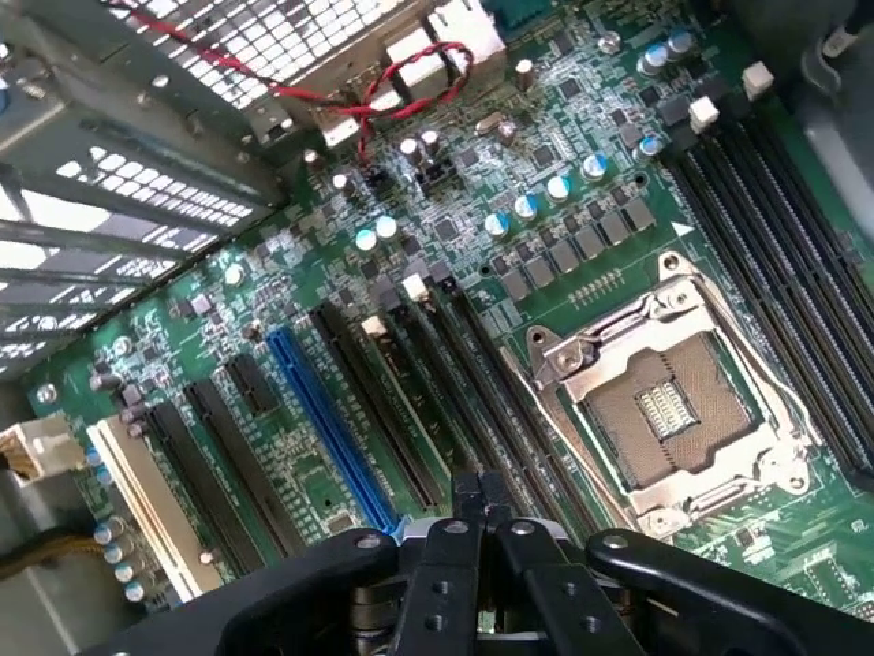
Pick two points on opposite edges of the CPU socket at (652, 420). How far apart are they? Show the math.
Real size ~ 7.4 cm
Edges: (587, 464), (755, 351)
Apparent size = sqrt((755 - 587)**2 + (464 - 351)**2) = 202 px
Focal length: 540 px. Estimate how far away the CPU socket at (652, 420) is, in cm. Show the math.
Depth = focal length * real size / apparent size = 540 * 7.4 / 202 = 19.8 cm
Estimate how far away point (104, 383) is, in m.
0.217
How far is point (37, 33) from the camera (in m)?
0.106
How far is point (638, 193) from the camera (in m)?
0.200
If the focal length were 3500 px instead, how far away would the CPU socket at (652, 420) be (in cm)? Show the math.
Depth = focal length * real size / apparent size = 3500 * 7.4 / 202 = 128.2 cm
